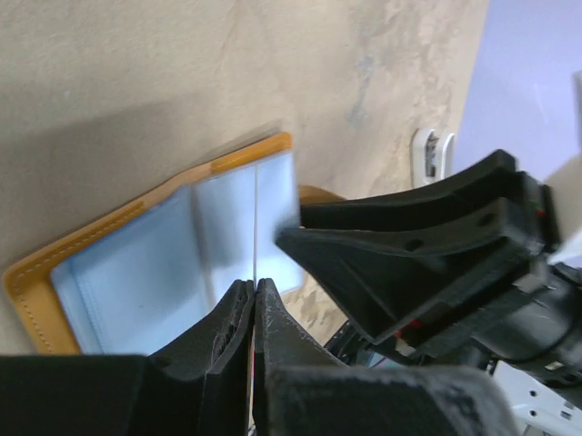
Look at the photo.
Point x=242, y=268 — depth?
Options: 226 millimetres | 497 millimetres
226 millimetres
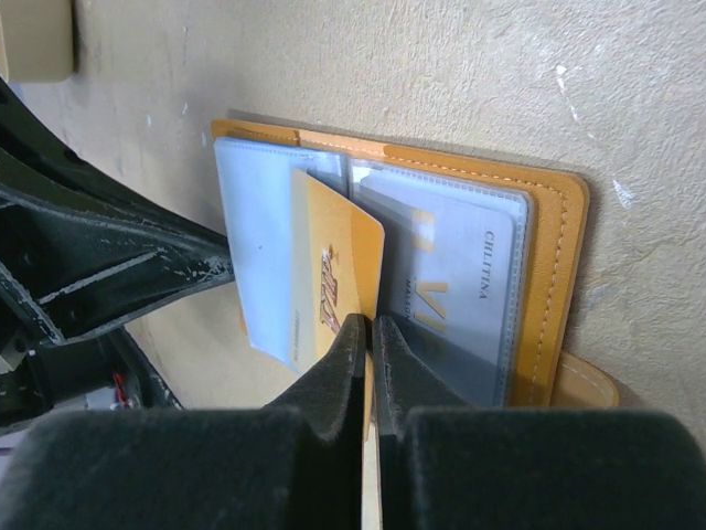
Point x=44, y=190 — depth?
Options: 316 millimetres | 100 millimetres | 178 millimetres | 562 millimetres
178 millimetres
